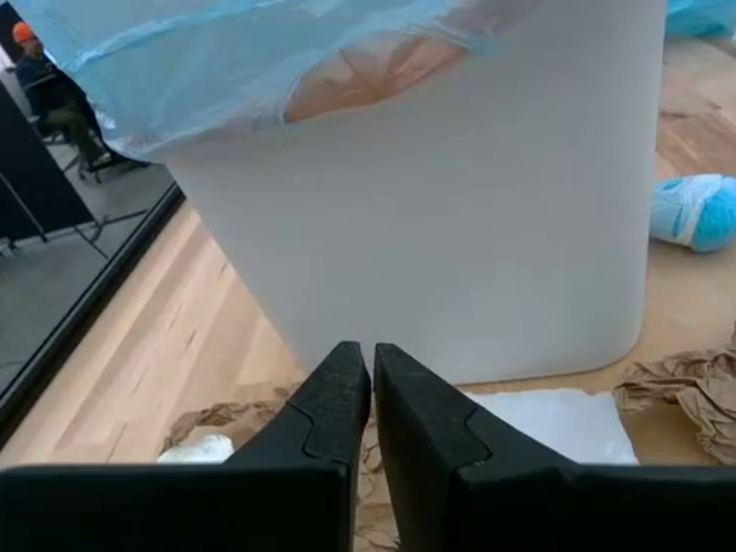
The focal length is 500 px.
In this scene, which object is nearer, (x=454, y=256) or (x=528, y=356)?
(x=454, y=256)

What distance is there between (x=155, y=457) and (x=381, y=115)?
0.23 metres

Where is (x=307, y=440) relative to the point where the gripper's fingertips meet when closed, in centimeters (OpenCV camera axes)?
(-0.9, 0.1, -4.7)

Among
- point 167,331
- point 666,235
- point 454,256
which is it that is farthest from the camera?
point 167,331

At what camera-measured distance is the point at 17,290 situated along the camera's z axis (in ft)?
8.67

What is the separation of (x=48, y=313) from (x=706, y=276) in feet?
8.84

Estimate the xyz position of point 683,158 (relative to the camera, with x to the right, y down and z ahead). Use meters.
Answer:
(0.234, -0.088, 0.388)

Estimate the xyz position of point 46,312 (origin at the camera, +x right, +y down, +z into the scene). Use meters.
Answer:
(-1.597, 0.178, 2.334)

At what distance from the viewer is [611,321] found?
0.788 feet

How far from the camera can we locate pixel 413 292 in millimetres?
229

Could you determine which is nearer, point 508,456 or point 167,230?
point 508,456

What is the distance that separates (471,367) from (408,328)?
0.04 meters

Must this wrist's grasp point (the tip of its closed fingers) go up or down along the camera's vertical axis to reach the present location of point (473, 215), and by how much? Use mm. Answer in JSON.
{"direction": "up", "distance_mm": 44}

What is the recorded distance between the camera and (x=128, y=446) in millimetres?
289

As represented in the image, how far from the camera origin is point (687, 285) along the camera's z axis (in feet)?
0.92

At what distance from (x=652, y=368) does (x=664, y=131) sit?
28.5 cm

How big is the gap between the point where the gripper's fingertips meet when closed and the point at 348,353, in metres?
0.01

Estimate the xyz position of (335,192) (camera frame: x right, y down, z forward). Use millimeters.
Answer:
(-13, -33, 195)

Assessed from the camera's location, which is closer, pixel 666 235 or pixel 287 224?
pixel 287 224

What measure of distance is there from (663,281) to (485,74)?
190 mm

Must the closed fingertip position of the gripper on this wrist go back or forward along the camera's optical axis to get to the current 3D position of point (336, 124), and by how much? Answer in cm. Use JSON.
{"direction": "forward", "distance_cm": 6.6}

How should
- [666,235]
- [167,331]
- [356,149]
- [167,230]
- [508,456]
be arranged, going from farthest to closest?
[167,230]
[167,331]
[666,235]
[356,149]
[508,456]

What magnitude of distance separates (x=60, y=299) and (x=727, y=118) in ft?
8.92

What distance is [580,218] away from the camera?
0.655 feet

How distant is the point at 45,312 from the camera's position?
234.0 centimetres

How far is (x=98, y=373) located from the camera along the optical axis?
0.36 meters

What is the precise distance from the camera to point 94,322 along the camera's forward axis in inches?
17.21
